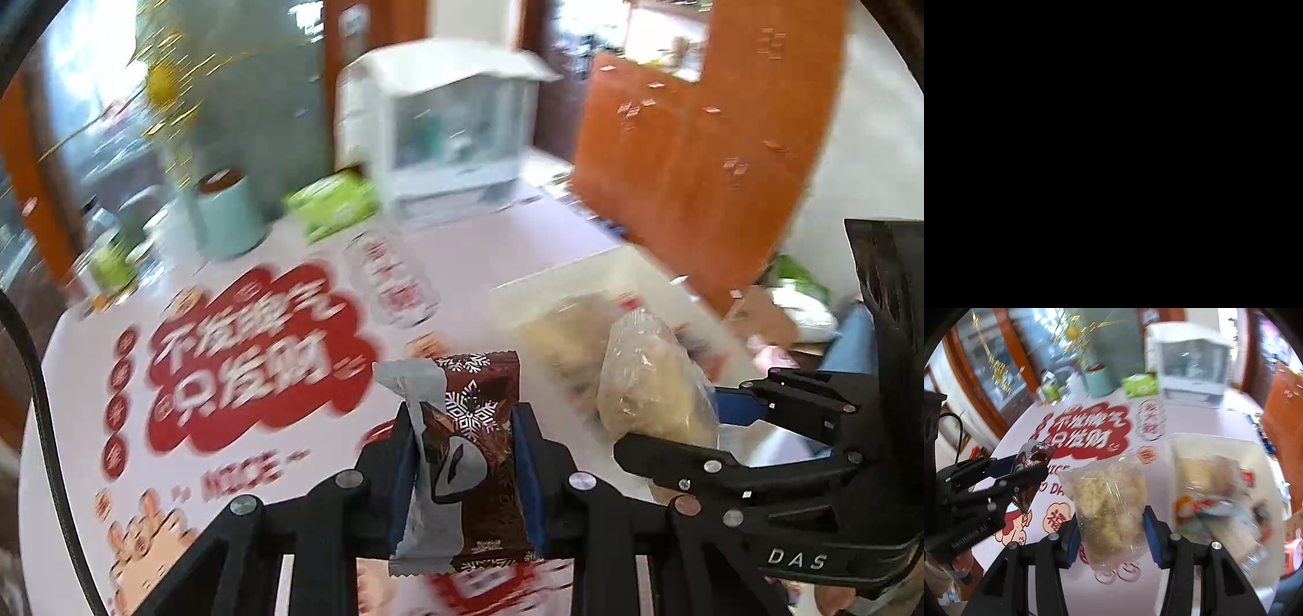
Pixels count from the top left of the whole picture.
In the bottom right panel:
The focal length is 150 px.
between the surface at <992, 441> and the white tray at <1217, 445> which is further from camera
Tell me briefly.
=> I'd go with the surface at <992, 441>.
What depth would a depth sensor at the camera report for the surface at <1127, 558> (cm)? Tell me briefly.
=> The camera is 10.9 centimetres from the surface at <1127, 558>.
How far off is the surface at <1173, 383> from whoever took this picture (cm)? Tell me briefly.
=> It's 35.2 centimetres away.
depth from camera for the surface at <1125, 364>
[cm] Tell me briefly.
=> Close to 50.2 centimetres.
